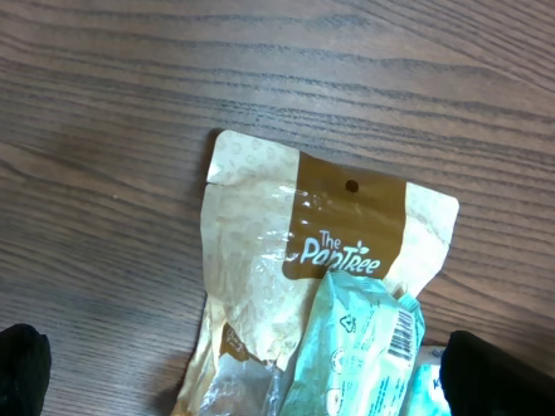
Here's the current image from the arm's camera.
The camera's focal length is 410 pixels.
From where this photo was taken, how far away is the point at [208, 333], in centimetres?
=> Its depth is about 23.6 cm.
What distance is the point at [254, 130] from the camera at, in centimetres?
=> I'd estimate 22.0 cm.
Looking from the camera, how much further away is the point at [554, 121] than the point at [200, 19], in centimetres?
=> Around 5.7 cm deeper.
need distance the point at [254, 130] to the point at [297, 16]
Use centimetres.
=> Roughly 6.2 cm in a straight line.
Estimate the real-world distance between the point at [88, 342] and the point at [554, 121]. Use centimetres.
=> About 30.5 cm apart.
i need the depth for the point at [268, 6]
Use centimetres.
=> Looks like 20.8 cm.
